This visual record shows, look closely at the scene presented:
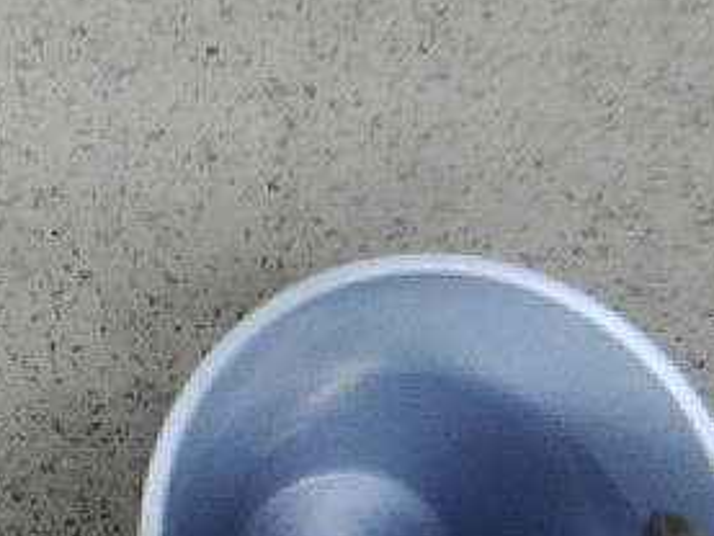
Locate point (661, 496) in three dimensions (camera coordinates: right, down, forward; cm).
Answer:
(4.3, 3.3, 18.4)

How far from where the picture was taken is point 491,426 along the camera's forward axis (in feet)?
0.731

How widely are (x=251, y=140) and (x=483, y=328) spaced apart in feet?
0.378

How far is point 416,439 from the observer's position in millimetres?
246

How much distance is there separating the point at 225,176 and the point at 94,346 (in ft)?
0.161

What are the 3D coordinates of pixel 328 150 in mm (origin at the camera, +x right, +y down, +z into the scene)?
(-7, -27, 290)

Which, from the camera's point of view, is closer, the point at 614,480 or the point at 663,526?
the point at 663,526

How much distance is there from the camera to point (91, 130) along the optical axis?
284mm

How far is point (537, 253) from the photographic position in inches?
11.37

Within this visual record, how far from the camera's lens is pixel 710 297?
291 millimetres

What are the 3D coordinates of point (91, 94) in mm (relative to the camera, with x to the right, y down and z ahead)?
(-61, -40, 287)

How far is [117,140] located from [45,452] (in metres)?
0.073

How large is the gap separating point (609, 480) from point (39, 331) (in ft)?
0.428

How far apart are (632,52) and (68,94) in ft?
0.434

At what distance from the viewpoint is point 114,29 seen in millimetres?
293

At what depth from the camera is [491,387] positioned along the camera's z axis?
0.687 feet

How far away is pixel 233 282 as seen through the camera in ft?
0.911

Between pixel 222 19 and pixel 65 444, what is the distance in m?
0.106

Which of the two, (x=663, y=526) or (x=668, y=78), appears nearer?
(x=663, y=526)

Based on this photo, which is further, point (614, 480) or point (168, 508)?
point (614, 480)

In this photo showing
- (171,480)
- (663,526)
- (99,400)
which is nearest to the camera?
(663,526)

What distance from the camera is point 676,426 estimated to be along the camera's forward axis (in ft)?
0.574

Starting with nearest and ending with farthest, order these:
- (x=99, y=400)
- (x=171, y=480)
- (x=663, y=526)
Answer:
(x=663, y=526) < (x=171, y=480) < (x=99, y=400)
